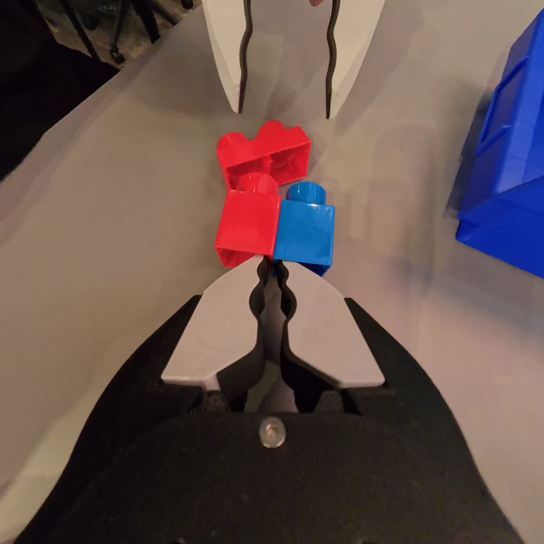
Operator: Which has the larger distance to the camera, the single red block at [249, 225] or the desk at [118, 235]? Answer in a sentence.
Robot: The desk, it's more distant.
Operator: From where this photo was taken, how far away is pixel [68, 445] (cm)? Answer in a sentence.
Robot: That's 12.6 cm.
Operator: depth from camera for the blue bin at [505, 165]
I need it in cm. Tell me briefly.
Robot: 13.3 cm.
Operator: I'd like the distance from the camera to pixel [190, 152]. I need it in cm. Tell me briefly.
Robot: Looks like 19.1 cm.
Operator: For this image, is the camera closer to pixel [289, 520] or not, when compared with pixel [273, 11]? Yes or no?
Robot: Yes
Operator: What's the camera's distance to pixel [223, 168] (cm)? Tell me briefly.
Robot: Somewhere near 14.9 cm.
Operator: Please tell me the depth of pixel [49, 467] as seen from the camera. I need it in cm. Answer in a sentence.
Robot: It's roughly 12.3 cm from the lens.
Operator: How far does the single red block at [249, 225] sit from the desk at [118, 235] (cm)? Tell me briefly.
Robot: Estimated: 10.8 cm.
